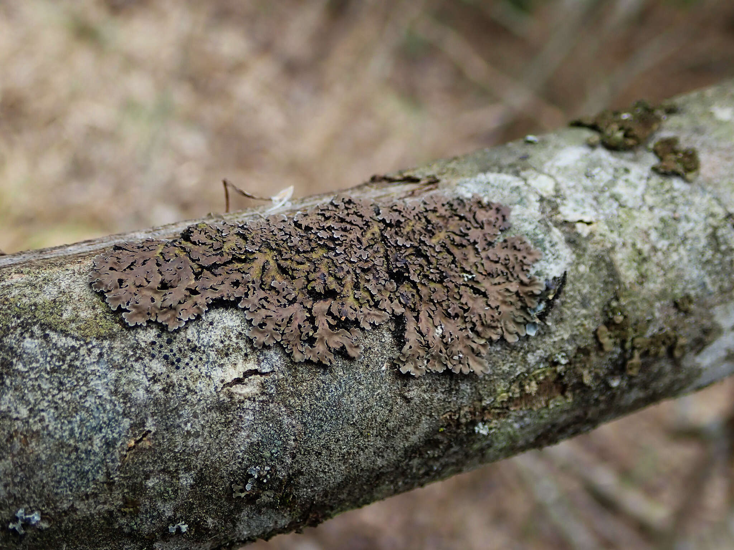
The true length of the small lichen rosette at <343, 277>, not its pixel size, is 2.4 in.
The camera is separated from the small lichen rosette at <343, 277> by 3.2 in.
